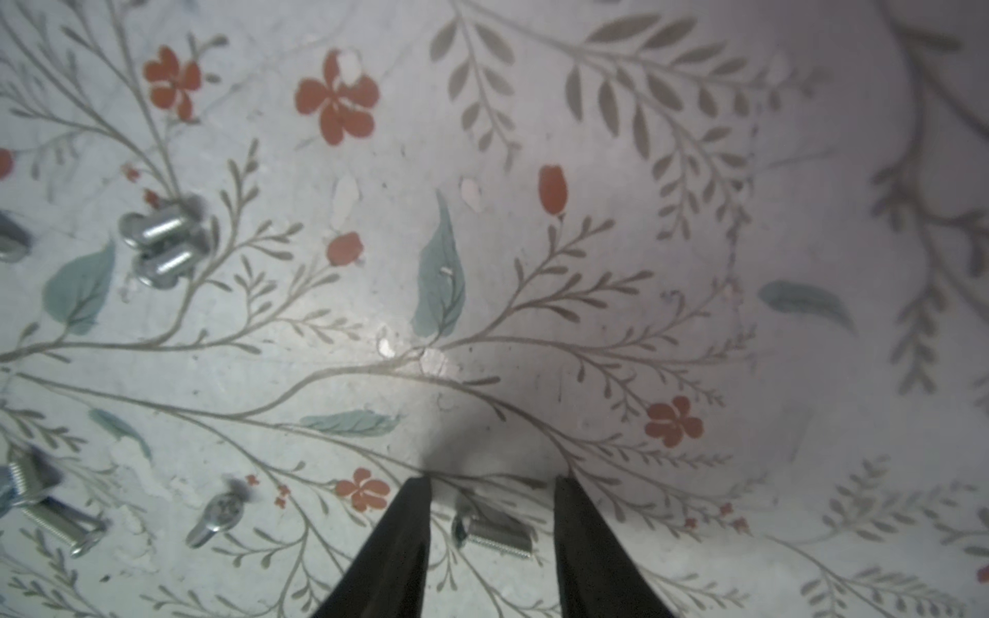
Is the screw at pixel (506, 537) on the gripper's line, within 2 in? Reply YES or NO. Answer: YES.
